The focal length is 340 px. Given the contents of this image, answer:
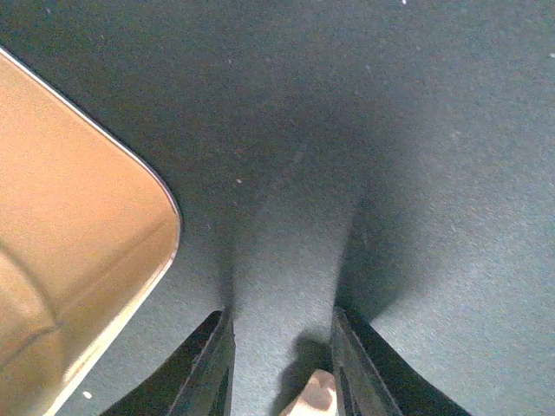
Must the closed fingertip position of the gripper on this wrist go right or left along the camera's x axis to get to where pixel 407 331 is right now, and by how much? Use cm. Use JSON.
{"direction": "right", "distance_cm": 3.5}

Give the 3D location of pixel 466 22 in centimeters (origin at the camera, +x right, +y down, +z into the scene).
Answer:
(3.9, -3.7, 6.8)

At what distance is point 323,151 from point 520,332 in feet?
0.23

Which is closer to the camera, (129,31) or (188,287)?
(129,31)

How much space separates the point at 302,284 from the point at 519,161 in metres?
0.06

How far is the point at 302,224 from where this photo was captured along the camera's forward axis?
3.48 inches

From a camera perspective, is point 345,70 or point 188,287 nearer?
point 345,70

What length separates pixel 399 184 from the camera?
81 mm

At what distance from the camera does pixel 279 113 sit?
0.262 feet

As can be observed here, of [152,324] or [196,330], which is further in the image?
[152,324]

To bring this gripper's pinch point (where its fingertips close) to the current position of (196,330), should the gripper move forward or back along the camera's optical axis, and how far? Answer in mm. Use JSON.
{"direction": "back", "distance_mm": 19}

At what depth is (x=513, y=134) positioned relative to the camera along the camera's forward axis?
2.88 inches

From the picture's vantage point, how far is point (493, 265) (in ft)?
0.28

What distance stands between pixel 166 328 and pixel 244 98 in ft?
0.25

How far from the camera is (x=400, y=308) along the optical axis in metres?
0.09

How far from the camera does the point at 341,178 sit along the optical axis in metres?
0.08

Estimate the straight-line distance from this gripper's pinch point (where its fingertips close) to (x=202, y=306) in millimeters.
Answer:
26

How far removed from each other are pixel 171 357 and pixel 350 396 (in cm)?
4.4

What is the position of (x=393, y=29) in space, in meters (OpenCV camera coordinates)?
(0.025, -0.037, 0.070)

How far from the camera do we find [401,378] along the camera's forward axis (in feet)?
0.19

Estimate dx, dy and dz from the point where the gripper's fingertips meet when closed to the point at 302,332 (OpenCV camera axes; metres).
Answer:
(0.006, 0.003, 0.005)

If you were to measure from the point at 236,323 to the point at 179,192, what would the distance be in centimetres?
4.3

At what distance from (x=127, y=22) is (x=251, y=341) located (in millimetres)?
92

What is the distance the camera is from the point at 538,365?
0.300 ft

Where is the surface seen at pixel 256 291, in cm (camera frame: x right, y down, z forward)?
(-0.5, 2.4, 9.8)
